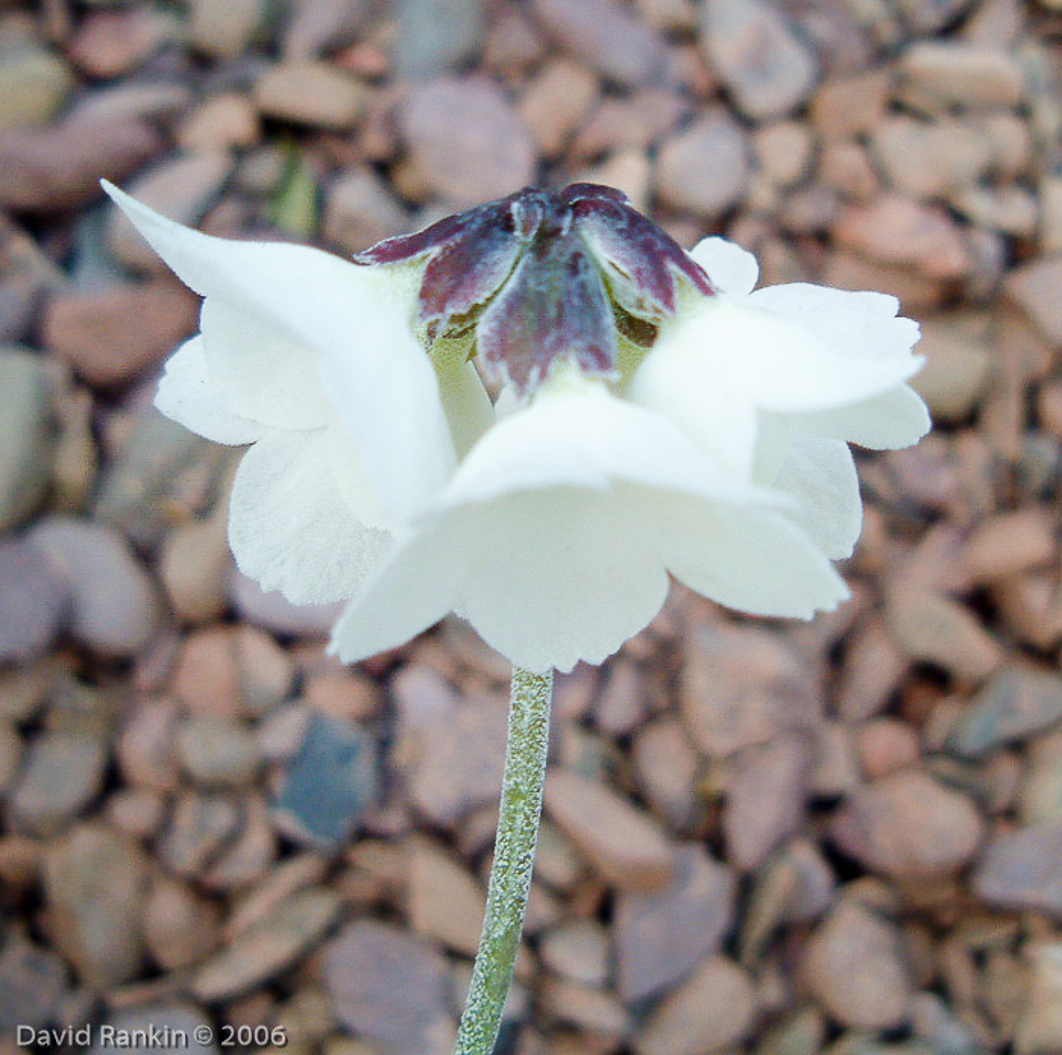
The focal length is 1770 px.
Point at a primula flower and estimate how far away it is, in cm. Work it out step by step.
Position in the image: (560, 439)
Opposite edges: (160, 396), (912, 439)
Size in the image = sqrt((912 - 160)^2 + (439 - 396)^2) = 753 px
Real size ≈ 4.2 cm
Distance = focal length * real size / size in the image = 1770 * 4.2 / 753 = 9.9 cm
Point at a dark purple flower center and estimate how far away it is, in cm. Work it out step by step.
Position in the image: (546, 278)
Opposite edges: (355, 260), (707, 278)
Size in the image = sqrt((707 - 355)^2 + (278 - 260)^2) = 352 px
Real size ≈ 2.0 cm
Distance = focal length * real size / size in the image = 1770 * 2.0 / 352 = 10.1 cm
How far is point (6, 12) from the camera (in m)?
0.26
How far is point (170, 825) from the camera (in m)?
0.20
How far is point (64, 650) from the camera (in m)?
0.21
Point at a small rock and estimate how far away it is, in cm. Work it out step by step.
Position in the image: (672, 925)
Opposite edges: (619, 995), (719, 864)
Size in the image = sqrt((719 - 619)^2 + (995 - 864)^2) = 165 px
Real size ≈ 1.8 cm
Distance = focal length * real size / size in the image = 1770 * 1.8 / 165 = 19.3 cm
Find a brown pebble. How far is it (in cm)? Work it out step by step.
Position in the image: (909, 826)
Opposite edges: (833, 820), (983, 834)
Size in the image = sqrt((983 - 833)^2 + (834 - 820)^2) = 151 px
Real size ≈ 1.8 cm
Distance = focal length * real size / size in the image = 1770 * 1.8 / 151 = 21.1 cm
